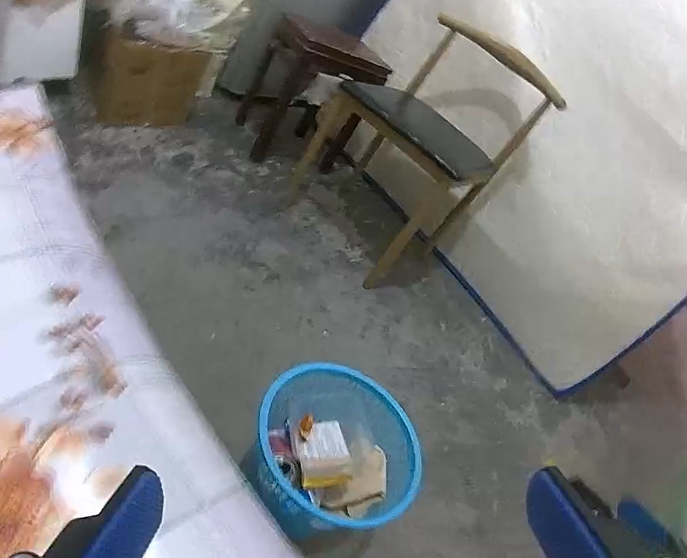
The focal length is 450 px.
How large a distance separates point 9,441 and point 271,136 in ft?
4.361

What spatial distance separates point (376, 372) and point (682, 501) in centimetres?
169.0

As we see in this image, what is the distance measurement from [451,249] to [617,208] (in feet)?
1.933

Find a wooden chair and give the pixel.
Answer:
[412,126]

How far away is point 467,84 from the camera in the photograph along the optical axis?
1.402 meters

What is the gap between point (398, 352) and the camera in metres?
1.137

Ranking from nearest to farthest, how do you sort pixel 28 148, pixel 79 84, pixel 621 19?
pixel 28 148 → pixel 621 19 → pixel 79 84

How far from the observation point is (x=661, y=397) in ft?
6.606

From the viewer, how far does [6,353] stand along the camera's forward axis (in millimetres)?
199

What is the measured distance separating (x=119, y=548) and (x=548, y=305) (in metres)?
1.458

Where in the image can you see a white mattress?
(633,112)

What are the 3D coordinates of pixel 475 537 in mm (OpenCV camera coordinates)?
(297, 556, 846)

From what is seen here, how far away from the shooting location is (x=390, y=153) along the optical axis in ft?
5.255

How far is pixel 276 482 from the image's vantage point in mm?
523

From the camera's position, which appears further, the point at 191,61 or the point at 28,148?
the point at 191,61

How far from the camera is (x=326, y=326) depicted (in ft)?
3.525

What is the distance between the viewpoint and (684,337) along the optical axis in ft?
11.039

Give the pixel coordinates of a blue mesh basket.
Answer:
[281, 510]

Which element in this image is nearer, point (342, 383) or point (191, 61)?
point (342, 383)

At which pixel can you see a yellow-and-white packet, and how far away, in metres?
(329, 443), 0.644 metres

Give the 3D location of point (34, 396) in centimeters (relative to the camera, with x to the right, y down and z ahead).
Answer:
(-16.4, 5.6, 19.2)
